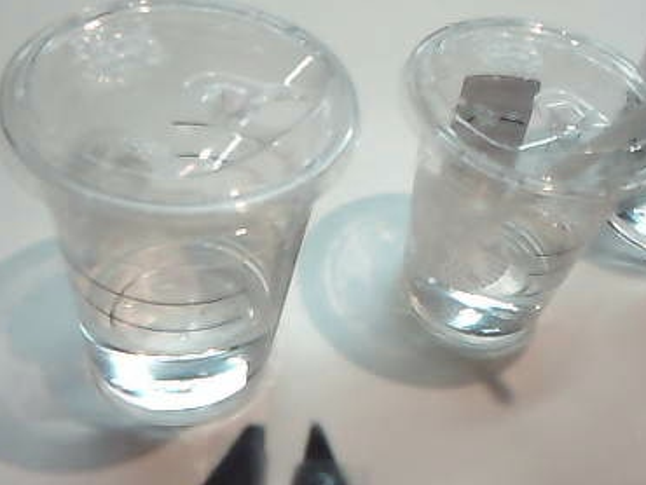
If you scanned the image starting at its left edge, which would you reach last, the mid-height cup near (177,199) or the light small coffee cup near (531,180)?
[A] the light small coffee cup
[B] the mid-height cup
A
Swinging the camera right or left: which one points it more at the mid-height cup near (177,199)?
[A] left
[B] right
A
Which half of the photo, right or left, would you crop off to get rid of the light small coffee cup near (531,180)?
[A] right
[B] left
A
